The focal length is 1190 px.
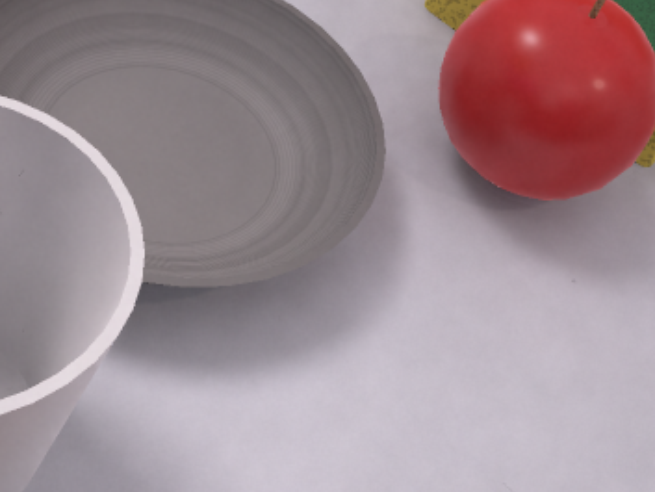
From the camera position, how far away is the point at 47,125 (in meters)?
0.275

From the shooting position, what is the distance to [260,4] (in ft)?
1.347

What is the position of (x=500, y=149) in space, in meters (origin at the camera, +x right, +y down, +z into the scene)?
(0.056, -0.031, 0.384)

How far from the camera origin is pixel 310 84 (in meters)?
0.405

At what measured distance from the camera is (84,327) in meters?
0.285

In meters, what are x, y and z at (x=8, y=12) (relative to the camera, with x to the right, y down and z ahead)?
(-0.101, -0.074, 0.378)

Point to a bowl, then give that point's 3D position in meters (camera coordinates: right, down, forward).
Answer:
[190, 106], at (-0.046, -0.047, 0.399)

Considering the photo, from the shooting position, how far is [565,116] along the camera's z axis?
1.217ft

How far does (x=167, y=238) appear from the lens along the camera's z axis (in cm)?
36.3

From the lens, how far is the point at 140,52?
1.329 ft

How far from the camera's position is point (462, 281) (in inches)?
15.37
